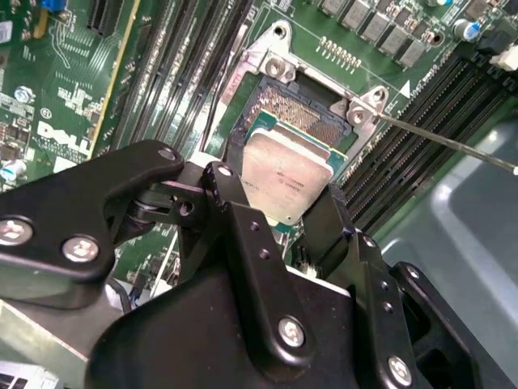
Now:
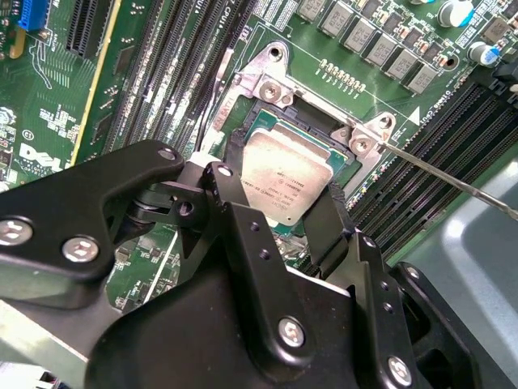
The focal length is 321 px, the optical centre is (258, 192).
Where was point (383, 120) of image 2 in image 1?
[377, 93]
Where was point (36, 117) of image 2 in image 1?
[54, 96]
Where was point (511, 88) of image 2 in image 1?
[490, 61]
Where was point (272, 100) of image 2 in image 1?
[277, 75]
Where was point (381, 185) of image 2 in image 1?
[376, 155]
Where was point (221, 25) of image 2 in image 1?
[229, 6]
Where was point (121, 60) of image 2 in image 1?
[140, 37]
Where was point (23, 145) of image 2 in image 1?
[40, 123]
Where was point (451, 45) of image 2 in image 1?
[437, 23]
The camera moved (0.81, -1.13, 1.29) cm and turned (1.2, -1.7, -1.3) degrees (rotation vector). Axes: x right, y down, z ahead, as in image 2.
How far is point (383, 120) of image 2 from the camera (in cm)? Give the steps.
In image 1: (377, 93)
Lens distortion: small
With the camera's turn undone = (377, 93) rotated by (-1.2, 1.7, 1.3) degrees = (389, 102)
Parallax in y = 102 - 120 = -18 px
Pixels from centre = 102 - 192 = -90 px
Depth = (focal length * move down - pixels from centre * move ahead) / parallax = (321 * (-1.13) - (-90) * 1.29) / (-18) = (-362.73 - (-116.1)) / (-18) = -246.63 / (-18) = 13.7 cm
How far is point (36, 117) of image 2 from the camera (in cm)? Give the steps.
In image 1: (54, 96)
Lens distortion: small
With the camera's turn undone = (54, 96) rotated by (-1.2, 1.7, 1.3) degrees = (70, 101)
Parallax in x = 70 - 36 = 34 px
Pixels from centre = 70 - 258 = -188 px
Depth = (focal length * move right - pixels from centre * move ahead) / parallax = (321 * 0.81 - (-188) * 1.29) / 34 = (260.01 - (-242.52)) / 34 = 502.53 / 34 = 14.8 cm
